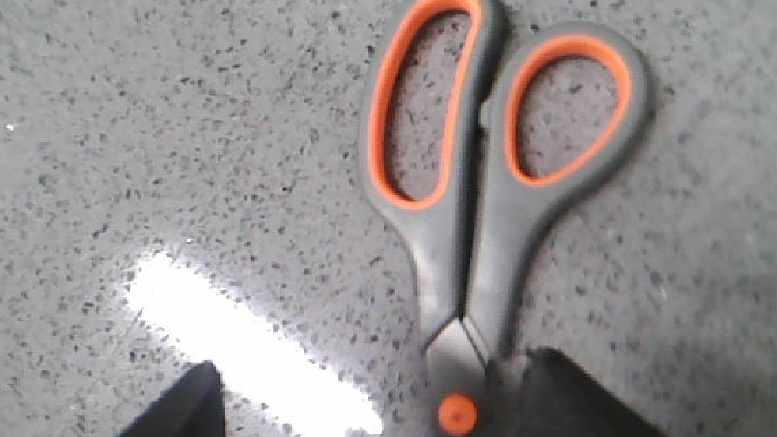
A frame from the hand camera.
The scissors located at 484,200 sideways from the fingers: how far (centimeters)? For the scissors located at 484,200: 3.0 cm right.
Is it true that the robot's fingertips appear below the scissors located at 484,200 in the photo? Yes.
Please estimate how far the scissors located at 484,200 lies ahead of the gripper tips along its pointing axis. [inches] Estimated 3.0 in.
